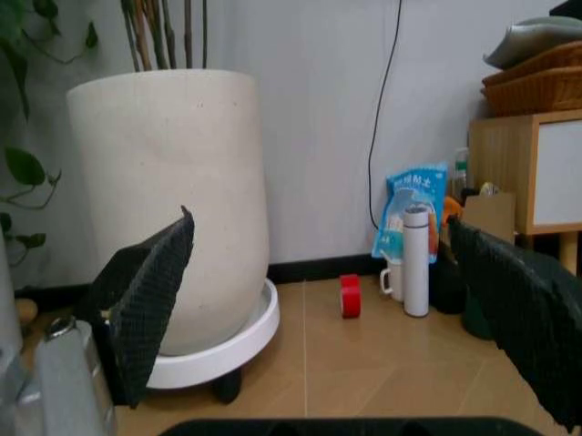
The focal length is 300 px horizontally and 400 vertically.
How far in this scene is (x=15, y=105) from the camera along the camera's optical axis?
1059 mm

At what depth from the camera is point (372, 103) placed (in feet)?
3.304

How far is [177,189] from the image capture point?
52.8cm

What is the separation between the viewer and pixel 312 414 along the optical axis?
23.35 inches

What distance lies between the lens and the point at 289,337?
31.59 inches

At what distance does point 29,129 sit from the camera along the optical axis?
1.068m

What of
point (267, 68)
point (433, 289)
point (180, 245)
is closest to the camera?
point (180, 245)

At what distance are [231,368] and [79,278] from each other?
34.87 inches

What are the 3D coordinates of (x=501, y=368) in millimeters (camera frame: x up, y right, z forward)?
(-240, 448, 621)

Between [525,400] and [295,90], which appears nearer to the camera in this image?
[525,400]

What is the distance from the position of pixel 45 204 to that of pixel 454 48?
5.000 ft

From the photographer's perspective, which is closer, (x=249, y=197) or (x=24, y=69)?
(x=249, y=197)

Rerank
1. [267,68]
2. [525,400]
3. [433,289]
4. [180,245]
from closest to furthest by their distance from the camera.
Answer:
[180,245] → [525,400] → [433,289] → [267,68]

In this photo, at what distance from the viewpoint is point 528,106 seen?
0.783m

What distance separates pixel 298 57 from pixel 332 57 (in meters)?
0.117

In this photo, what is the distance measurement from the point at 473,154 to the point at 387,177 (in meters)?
0.273

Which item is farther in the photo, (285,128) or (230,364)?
(285,128)

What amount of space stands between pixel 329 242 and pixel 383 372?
0.473 meters

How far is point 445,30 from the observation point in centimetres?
96.4

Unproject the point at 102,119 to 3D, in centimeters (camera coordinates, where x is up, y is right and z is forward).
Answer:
(12.8, -32.8, 50.9)

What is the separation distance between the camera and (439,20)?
3.154ft

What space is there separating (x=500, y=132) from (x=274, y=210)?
70.9 centimetres

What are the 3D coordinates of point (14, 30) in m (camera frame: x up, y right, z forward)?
(0.339, -0.668, 0.705)
